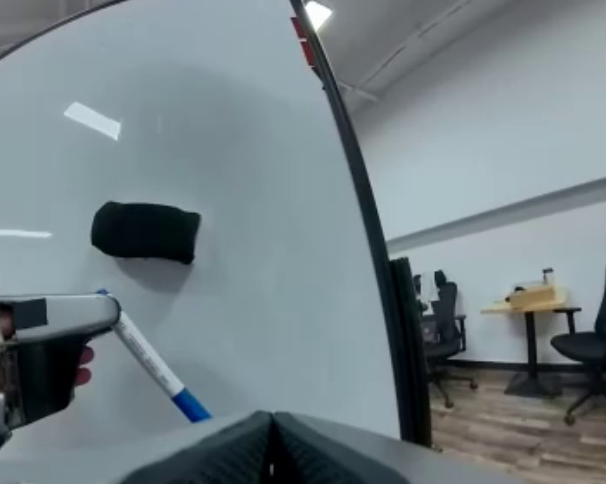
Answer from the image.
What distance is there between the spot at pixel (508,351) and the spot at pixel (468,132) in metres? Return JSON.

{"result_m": 2.02}

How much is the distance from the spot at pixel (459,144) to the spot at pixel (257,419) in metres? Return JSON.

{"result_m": 2.85}

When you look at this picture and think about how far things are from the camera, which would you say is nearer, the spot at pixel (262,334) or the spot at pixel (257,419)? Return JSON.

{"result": "spot at pixel (257,419)"}

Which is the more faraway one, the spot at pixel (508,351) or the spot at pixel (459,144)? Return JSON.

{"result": "spot at pixel (459,144)"}

